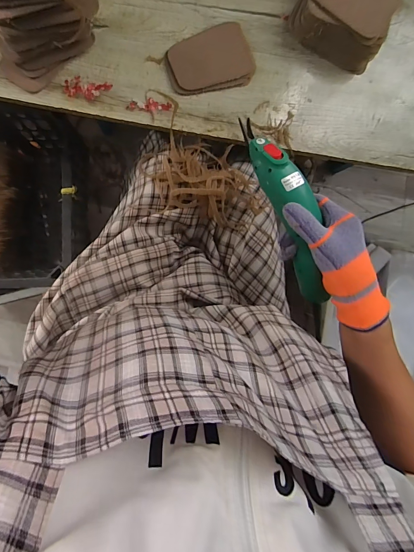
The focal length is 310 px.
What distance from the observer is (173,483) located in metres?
0.200

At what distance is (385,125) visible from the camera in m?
0.479

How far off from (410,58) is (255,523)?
2.065ft

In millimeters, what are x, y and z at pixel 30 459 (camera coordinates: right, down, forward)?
(-87, 85, 164)

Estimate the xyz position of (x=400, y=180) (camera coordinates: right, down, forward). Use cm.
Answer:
(61.9, -32.8, 104.9)

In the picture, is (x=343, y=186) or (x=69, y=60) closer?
(x=69, y=60)

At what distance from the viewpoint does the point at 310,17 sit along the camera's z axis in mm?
409

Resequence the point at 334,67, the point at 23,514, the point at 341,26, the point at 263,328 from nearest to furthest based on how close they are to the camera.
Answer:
1. the point at 23,514
2. the point at 263,328
3. the point at 341,26
4. the point at 334,67

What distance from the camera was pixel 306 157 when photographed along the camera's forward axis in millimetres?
995

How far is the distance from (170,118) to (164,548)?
446 mm

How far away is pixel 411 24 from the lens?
478 millimetres

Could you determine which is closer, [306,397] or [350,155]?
[306,397]

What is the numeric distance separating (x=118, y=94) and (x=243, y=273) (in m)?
0.333

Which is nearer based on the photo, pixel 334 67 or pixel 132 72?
pixel 132 72

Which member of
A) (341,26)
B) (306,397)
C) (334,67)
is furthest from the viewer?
(334,67)

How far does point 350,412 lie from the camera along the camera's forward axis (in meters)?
0.285

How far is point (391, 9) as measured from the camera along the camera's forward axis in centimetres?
40.7

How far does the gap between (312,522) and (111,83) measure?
0.515m

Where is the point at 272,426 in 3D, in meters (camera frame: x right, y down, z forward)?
(0.040, 0.092, 0.235)

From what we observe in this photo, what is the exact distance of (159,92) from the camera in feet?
1.395

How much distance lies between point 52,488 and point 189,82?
1.566 feet

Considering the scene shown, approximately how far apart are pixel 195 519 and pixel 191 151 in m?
0.413

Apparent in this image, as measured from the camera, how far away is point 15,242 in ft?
2.350
